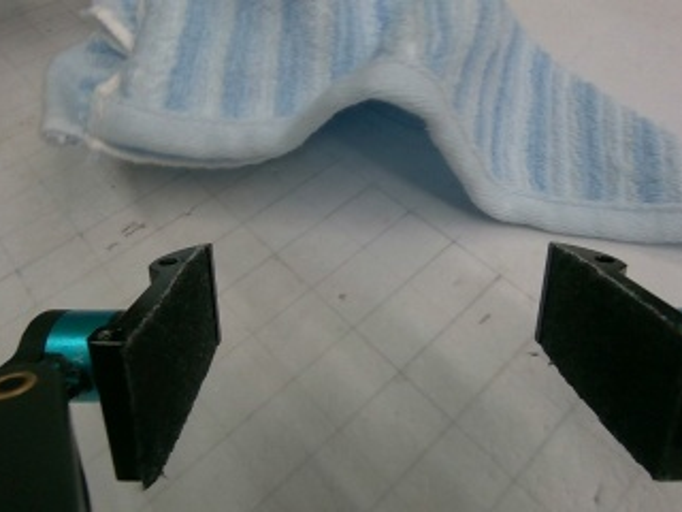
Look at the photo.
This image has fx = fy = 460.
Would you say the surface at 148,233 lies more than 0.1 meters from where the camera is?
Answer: yep
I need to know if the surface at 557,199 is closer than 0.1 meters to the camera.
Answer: nope
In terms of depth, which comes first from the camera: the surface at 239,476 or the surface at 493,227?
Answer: the surface at 239,476
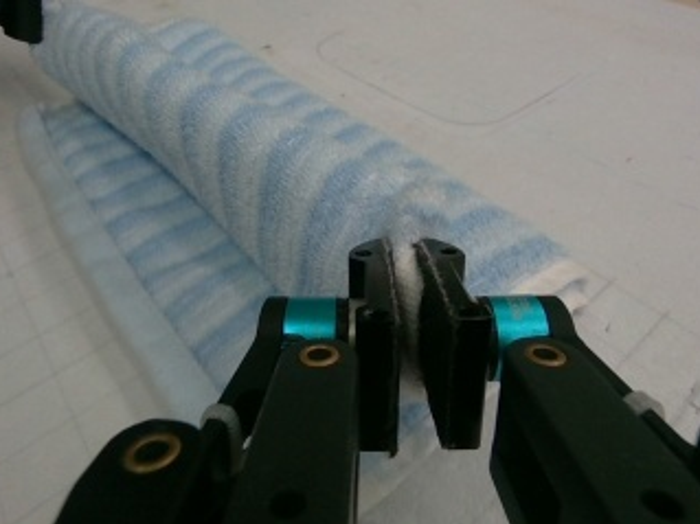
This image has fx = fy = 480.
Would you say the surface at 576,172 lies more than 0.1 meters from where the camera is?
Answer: yep
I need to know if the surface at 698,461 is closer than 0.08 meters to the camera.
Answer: yep
